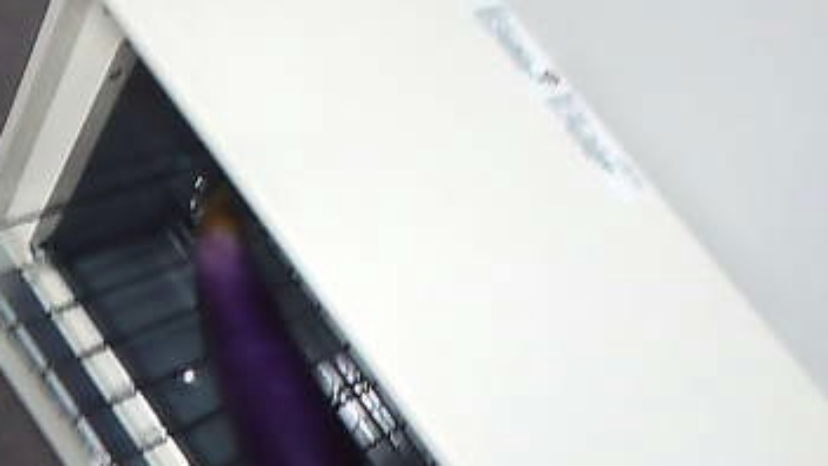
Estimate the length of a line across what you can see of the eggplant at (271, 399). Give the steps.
Physical size ≈ 3.6 cm
Edges: (231, 420), (313, 379)
Apparent size = √((313 − 231)² + (420 − 379)²) = 92 px
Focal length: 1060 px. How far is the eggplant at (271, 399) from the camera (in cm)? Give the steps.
Depth = focal length × physical size ÷ apparent size = 1060 × 3.6 ÷ 92 = 41.5 cm
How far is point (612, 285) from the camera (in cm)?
42.3
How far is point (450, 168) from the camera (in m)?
0.412
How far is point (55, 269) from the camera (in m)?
0.484
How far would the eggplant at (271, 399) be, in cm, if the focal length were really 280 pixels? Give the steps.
Depth = focal length × physical size ÷ apparent size = 280 × 3.6 ÷ 92 = 11.0 cm
